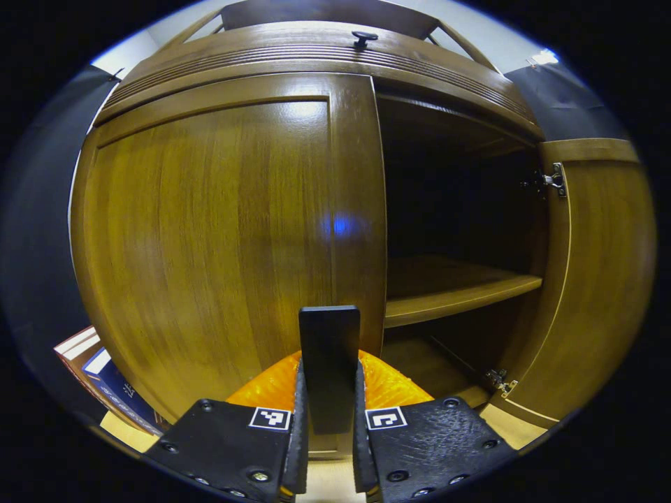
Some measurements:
Question: How far into the scene is point [407, 366], counting from the camera, in centimetres? Answer in JSON.
Answer: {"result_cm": 42.6}

Question: Of point [416, 360] and point [322, 320], which has the smaller depth? Answer in JSON.
Answer: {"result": "point [322, 320]"}

Question: Is point [307, 354] or is point [297, 229] the farther one from the camera? Answer in JSON.
Answer: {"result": "point [297, 229]"}

Question: Point [361, 209] — depth, in centimetres? Answer in JSON.
Answer: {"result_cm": 13.2}

Question: Report the depth value at point [312, 151]. Answer in centimetres. Answer in JSON.
Answer: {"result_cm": 12.1}

